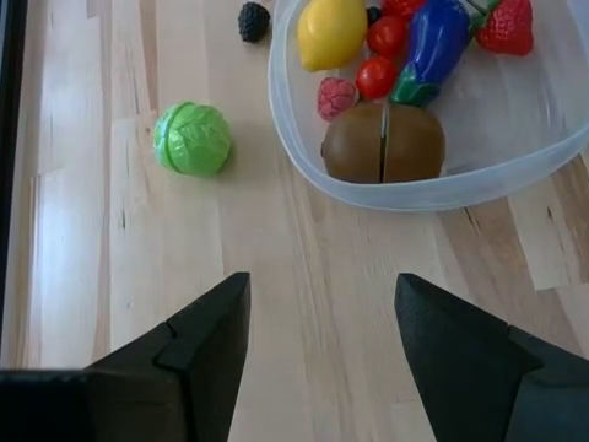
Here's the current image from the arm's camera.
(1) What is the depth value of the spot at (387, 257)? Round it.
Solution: The depth is 24 cm.
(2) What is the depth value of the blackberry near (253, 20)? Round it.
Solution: The depth is 30 cm.
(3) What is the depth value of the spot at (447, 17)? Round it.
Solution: The depth is 22 cm.
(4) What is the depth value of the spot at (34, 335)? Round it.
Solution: The depth is 28 cm.
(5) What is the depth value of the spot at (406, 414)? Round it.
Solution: The depth is 21 cm.
